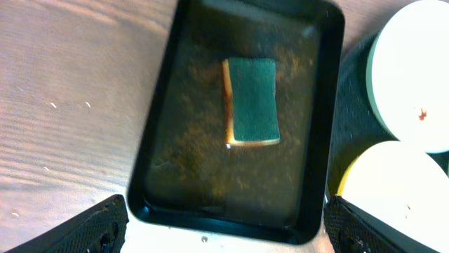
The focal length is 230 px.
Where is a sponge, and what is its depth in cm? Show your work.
Pixel: (248, 73)
Opposite edges: (249, 59), (253, 145)
Size in the image = sqrt((253 - 249)^2 + (145 - 59)^2) = 86 px
Real size ≈ 9.1 cm
Distance from the camera = focal length * real size / size in the image = 230 * 9.1 / 86 = 24.3 cm
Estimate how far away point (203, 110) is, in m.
0.255
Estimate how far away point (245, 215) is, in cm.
24.8
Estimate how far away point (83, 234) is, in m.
0.068
